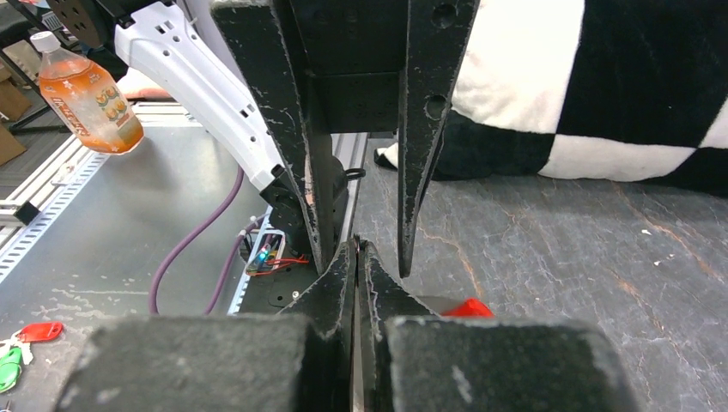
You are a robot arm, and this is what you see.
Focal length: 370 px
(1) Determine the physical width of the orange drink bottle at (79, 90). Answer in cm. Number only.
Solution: 10.4
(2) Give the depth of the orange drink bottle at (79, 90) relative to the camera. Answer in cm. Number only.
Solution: 56.6
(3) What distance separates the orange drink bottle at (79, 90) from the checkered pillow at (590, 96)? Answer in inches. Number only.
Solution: 27.8
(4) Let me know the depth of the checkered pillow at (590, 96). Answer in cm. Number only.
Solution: 40.0
